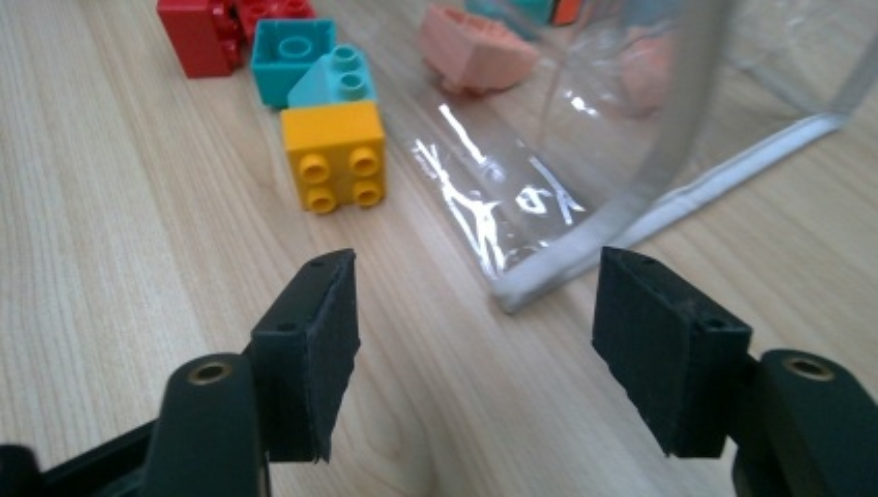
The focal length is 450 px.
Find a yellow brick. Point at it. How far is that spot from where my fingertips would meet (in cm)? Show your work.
Where the fingertips would meet: pixel (474, 275), depth: about 11.2 cm
Yellow brick: pixel (334, 133), depth: about 14.4 cm
Ahead = object depth - fingertip depth = 14.4 - 11.2 = 3.2 cm
Right of the fingertips: about -4.2 cm
Down from the fingertips: about -4.3 cm
Distance = sqrt(ahead^2 + right^2 + down^2) = sqrt(3.2^2 + (-4.2)^2 + (-4.3)^2) = 6.8 cm
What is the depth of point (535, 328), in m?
0.149
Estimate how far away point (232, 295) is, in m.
0.147
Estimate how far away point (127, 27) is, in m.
0.216
